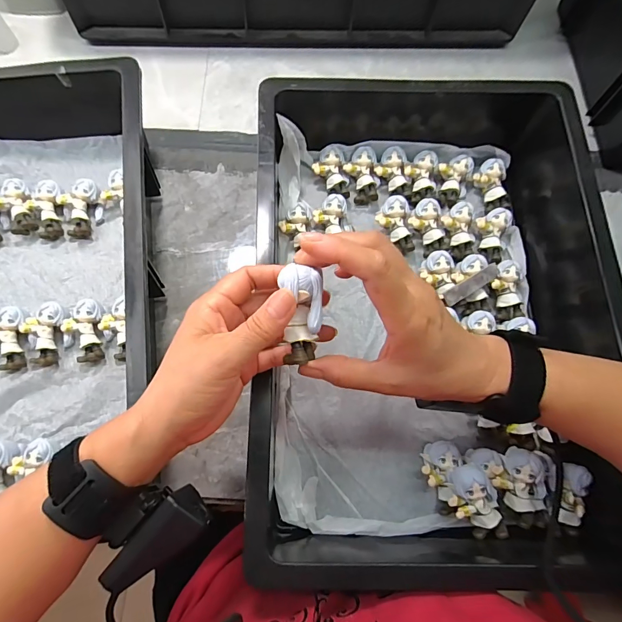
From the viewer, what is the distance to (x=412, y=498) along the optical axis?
1.086ft

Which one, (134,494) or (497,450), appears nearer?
(134,494)

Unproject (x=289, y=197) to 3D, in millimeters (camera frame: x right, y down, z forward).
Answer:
(-27, -123, 427)

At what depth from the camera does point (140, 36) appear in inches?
19.85

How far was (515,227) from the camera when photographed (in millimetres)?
427

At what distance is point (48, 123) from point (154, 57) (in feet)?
0.553

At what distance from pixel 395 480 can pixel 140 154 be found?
15.00 inches

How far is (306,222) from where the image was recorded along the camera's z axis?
1.327ft

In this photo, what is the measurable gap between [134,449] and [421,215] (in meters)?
0.361

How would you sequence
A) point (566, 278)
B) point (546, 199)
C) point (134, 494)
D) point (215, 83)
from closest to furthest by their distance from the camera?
point (134, 494) → point (566, 278) → point (546, 199) → point (215, 83)

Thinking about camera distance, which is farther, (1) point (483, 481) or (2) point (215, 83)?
(2) point (215, 83)

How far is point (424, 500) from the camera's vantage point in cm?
33.0

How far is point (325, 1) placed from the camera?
490 mm

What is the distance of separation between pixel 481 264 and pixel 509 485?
0.688 ft

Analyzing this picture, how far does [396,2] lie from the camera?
49.5 centimetres

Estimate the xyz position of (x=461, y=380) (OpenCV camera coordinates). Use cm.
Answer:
(9.2, 4.5, 23.3)

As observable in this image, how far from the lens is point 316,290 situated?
22.0cm

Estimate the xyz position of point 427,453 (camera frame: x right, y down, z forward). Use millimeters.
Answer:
(106, 134, 335)

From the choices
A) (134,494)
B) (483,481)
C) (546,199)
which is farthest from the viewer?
(546,199)

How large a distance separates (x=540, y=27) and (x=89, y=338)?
67.7 centimetres

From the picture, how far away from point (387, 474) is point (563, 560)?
0.508 ft

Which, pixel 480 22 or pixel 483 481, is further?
pixel 480 22

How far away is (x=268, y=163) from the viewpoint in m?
0.350
